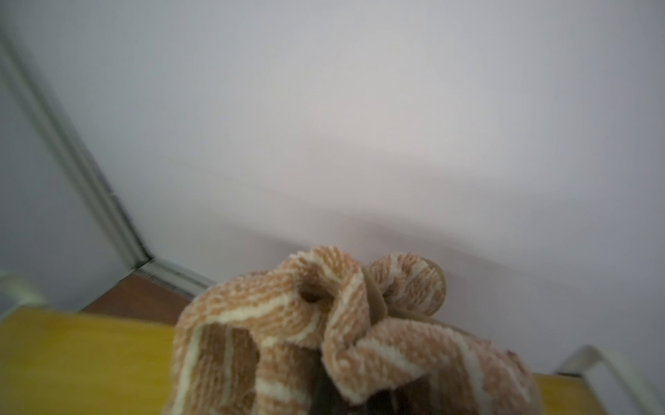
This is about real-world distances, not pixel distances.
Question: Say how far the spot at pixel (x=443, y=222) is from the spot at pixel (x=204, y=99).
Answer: 27.7 cm

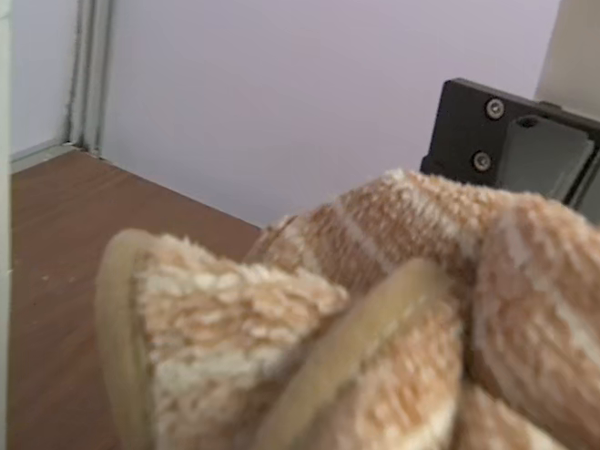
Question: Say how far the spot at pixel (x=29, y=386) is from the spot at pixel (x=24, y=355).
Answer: 2.8 cm

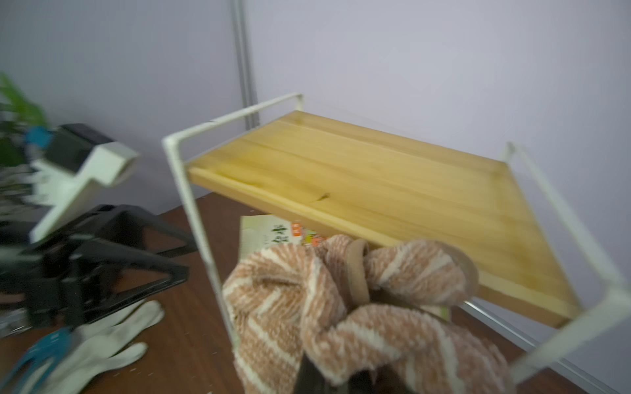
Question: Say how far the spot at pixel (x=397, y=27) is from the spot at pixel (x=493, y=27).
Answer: 14.0 cm

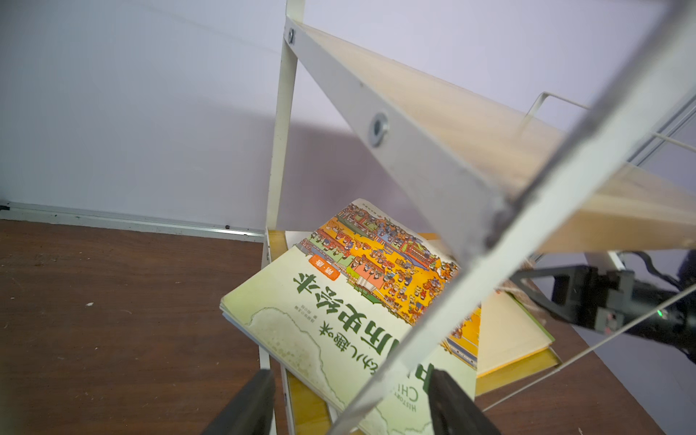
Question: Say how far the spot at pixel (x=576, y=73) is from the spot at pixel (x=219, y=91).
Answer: 61.8 cm

